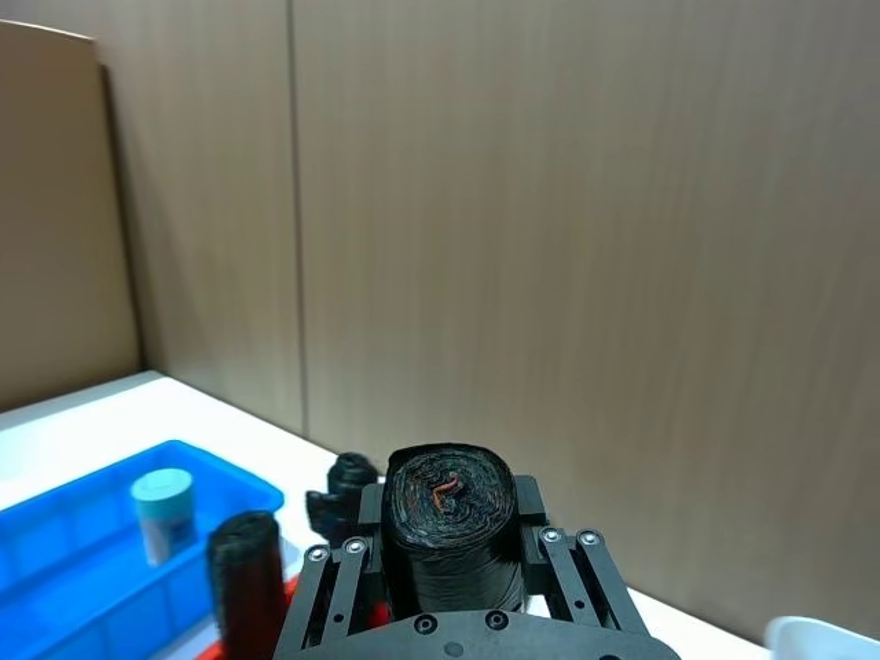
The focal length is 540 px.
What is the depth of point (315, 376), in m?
0.697
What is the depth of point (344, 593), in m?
0.125
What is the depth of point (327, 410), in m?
0.698
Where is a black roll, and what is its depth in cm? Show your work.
Position in the image: (450, 494)
Opposite edges: (384, 533), (515, 524)
Size in pixels = sqrt((515 - 384)^2 + (533 - 524)^2) = 131 px
Real size ≈ 3.3 cm
Distance from the camera = focal length * real size / size in pixels = 540 * 3.3 / 131 = 13.6 cm
